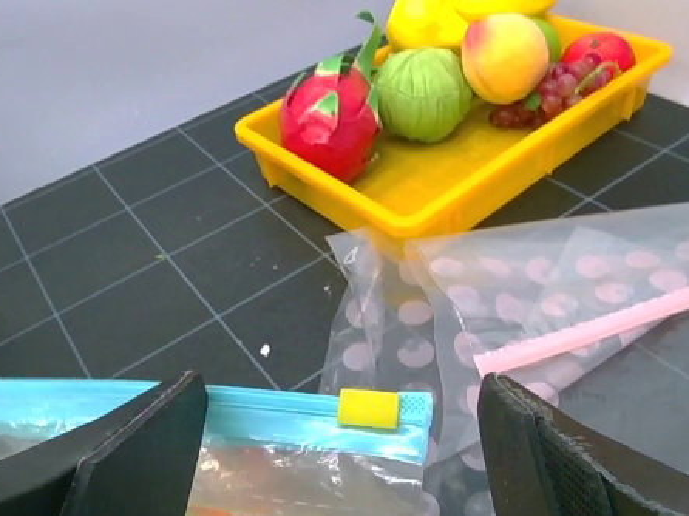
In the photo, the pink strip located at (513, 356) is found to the right of the gripper.
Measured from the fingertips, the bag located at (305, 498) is 3.7 cm away.
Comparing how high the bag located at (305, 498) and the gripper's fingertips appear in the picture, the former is lower.
